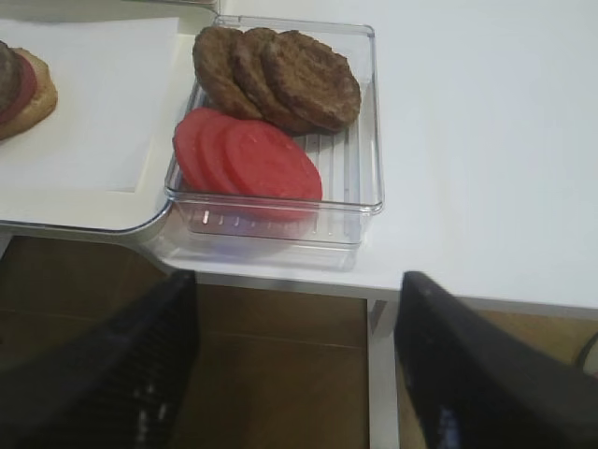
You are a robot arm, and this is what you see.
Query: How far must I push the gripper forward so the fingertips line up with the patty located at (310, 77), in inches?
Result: 10in
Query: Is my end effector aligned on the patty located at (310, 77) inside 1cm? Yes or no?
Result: no
